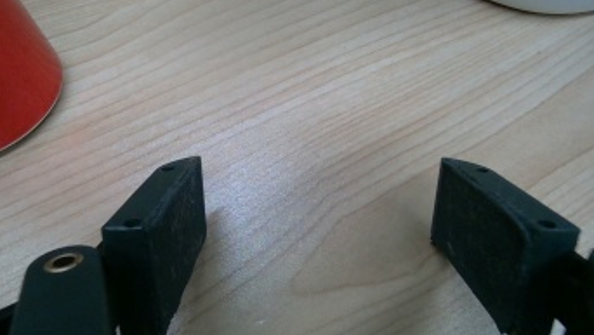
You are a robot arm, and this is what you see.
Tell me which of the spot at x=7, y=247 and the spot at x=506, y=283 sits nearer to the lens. the spot at x=506, y=283
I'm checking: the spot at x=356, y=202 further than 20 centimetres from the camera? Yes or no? no
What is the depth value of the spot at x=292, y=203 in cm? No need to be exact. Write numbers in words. eleven centimetres
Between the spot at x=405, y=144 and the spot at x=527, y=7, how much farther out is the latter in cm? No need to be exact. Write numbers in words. three centimetres
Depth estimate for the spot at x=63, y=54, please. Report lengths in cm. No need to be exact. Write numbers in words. thirteen centimetres
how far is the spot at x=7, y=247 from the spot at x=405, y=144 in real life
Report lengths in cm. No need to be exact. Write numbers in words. twelve centimetres
